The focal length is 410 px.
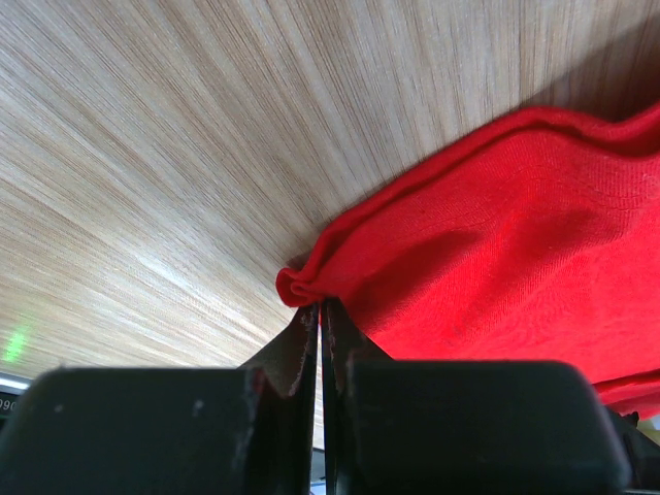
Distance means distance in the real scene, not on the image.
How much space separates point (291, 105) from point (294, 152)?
12mm

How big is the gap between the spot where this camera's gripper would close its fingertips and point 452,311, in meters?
0.06

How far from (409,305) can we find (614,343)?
0.19 metres

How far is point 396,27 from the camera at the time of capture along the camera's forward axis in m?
0.07

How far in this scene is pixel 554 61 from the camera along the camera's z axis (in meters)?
0.08

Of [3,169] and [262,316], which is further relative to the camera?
[262,316]

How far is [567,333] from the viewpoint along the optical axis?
0.22m

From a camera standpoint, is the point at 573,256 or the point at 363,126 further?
the point at 573,256

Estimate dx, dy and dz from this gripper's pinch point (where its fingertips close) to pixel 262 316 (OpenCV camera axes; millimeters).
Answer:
(-23, 7, 7)

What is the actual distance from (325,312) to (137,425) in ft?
0.30

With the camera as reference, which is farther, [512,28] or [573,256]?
[573,256]

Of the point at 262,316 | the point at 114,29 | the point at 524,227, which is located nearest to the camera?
the point at 114,29

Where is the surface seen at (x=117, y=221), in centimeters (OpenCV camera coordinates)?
(-5.4, -0.7, 10.2)

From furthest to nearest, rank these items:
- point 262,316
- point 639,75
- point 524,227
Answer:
point 262,316 → point 524,227 → point 639,75

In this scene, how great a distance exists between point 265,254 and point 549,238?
89 millimetres

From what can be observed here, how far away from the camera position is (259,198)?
10.3 centimetres

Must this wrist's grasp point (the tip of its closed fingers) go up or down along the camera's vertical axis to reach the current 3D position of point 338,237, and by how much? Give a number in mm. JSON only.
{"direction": "up", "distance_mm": 22}

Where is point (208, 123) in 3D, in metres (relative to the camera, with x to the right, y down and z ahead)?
(-0.025, -0.026, 0.083)

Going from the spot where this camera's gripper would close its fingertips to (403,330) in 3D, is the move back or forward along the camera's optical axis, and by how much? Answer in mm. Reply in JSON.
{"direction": "forward", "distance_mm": 22}

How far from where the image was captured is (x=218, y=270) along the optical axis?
0.13 meters

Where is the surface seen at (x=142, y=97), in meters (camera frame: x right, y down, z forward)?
(-0.036, -0.029, 0.076)

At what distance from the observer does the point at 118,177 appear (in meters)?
0.09

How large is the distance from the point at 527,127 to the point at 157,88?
8.1cm

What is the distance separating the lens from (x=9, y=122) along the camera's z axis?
0.249 feet

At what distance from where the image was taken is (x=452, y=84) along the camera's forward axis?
0.08 meters

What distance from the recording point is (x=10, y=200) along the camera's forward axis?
9.2 cm

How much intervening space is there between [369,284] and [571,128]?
2.96 inches
